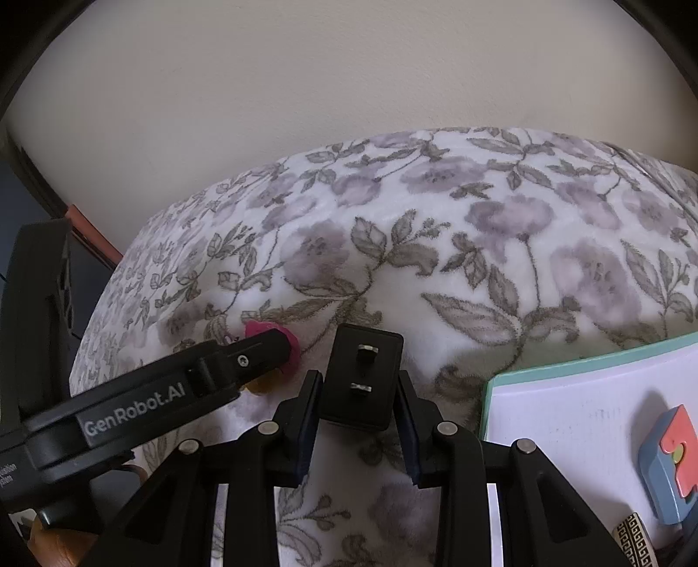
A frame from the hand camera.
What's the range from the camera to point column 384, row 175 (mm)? 232 mm
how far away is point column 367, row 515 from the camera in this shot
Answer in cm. 10.4 cm
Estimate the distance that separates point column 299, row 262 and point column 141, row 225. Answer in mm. 855 mm
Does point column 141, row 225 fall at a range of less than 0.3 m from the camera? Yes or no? No
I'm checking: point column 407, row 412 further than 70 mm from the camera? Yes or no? Yes
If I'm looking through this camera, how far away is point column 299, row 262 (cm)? 20.7 cm
